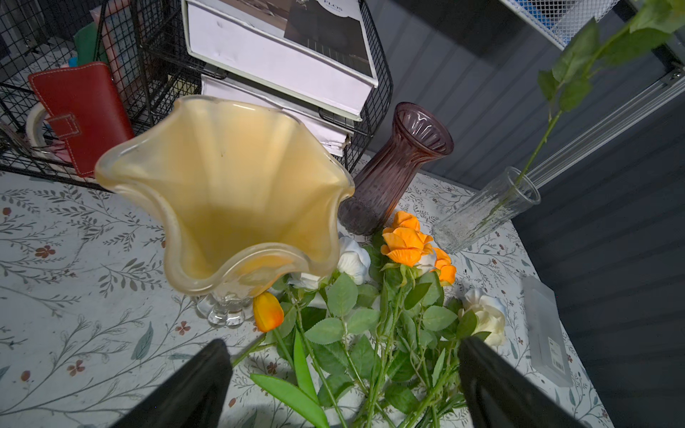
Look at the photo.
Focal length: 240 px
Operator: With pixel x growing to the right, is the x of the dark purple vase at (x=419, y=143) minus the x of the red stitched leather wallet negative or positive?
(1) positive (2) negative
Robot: (1) positive
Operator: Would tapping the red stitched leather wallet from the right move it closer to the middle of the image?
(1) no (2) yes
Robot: (1) no
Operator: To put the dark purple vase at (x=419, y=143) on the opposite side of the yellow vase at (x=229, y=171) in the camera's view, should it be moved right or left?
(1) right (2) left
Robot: (2) left
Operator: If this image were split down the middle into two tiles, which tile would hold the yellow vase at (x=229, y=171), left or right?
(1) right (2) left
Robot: (2) left
